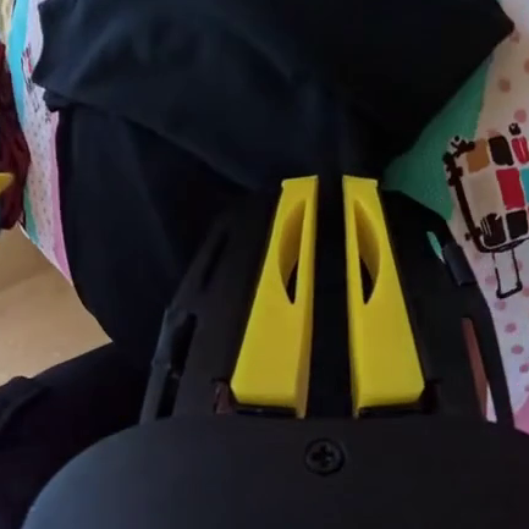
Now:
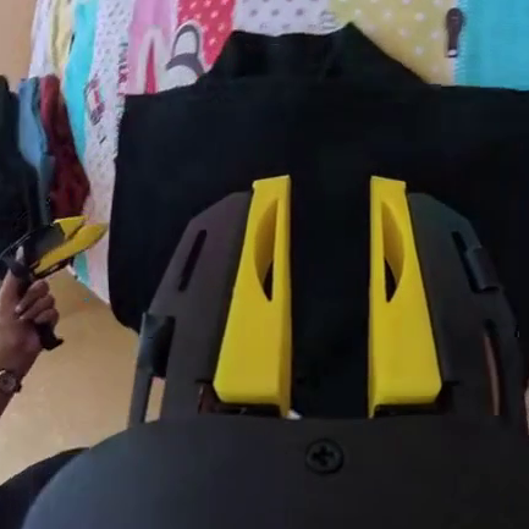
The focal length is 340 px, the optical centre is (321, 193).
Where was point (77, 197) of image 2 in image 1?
[21, 166]
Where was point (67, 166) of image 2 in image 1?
[11, 135]
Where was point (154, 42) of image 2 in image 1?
hidden
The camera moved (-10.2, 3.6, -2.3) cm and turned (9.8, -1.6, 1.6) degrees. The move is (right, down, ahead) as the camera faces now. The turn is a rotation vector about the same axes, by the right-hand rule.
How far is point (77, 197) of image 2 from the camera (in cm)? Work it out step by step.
In image 1: (21, 166)
Lens distortion: too large to triangulate
Depth by eye ≈ 52.3 cm
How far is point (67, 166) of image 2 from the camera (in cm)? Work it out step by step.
In image 1: (11, 135)
Lens distortion: too large to triangulate
Depth by eye ≈ 51.4 cm
